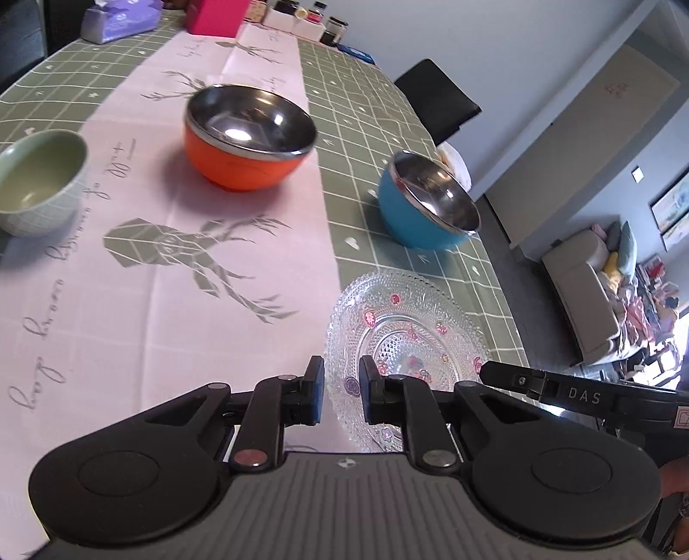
Need depth of the desk near column 388, row 108 from the camera. About 64.4 cm
